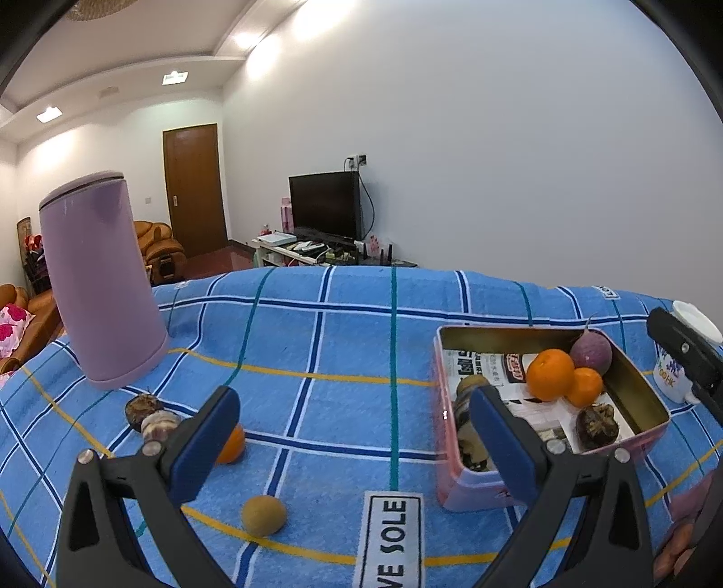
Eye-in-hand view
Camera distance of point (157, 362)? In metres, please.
0.266
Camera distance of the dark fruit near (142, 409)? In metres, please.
0.177
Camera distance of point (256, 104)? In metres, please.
2.349
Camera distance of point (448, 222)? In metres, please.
1.341
